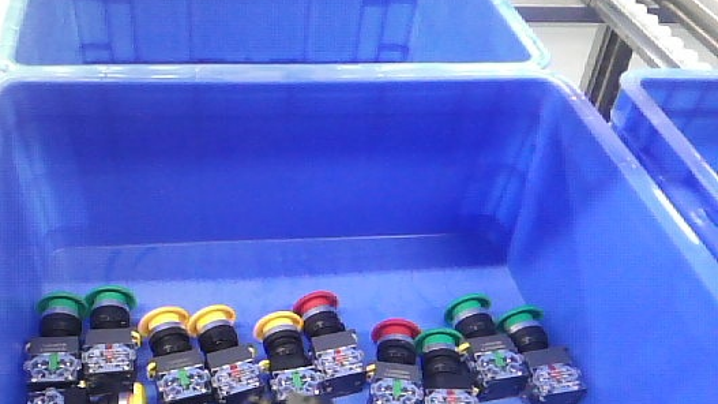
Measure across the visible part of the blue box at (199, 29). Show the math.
Actual size: about 42.6 cm
Endpoints: (4, 30), (529, 29)
Size in the image = sqrt((529 - 4)^2 + (30 - 29)^2) = 525 px
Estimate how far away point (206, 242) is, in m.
0.583
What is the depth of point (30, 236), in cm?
50.5
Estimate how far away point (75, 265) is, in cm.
55.5
